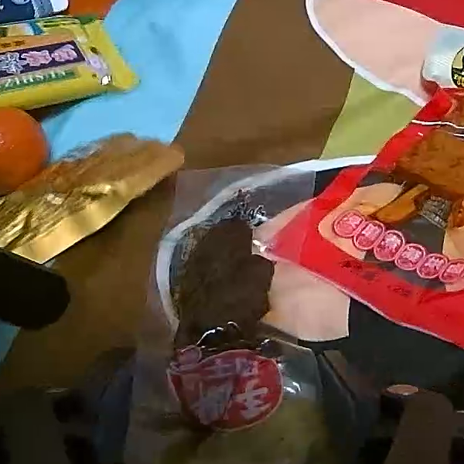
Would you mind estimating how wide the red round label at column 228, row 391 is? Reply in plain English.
The red round label at column 228, row 391 is roughly 26 mm across.
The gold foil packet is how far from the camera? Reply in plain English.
The gold foil packet sits 187 mm from the camera.
